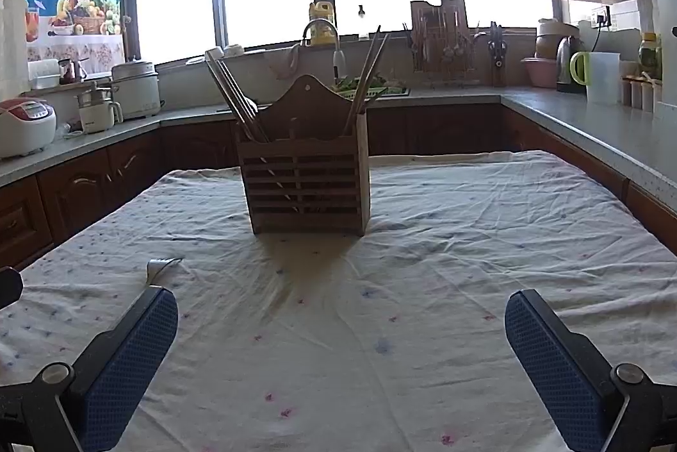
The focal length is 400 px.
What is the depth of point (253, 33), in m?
2.215
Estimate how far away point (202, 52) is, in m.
2.286
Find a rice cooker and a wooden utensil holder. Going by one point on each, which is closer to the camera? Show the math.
Rice cooker: pixel (15, 127), depth ≈ 104.1 cm
Wooden utensil holder: pixel (303, 184), depth ≈ 45.6 cm
Compare the depths: 45.6 < 104.1
Answer: wooden utensil holder
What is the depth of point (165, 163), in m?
1.670
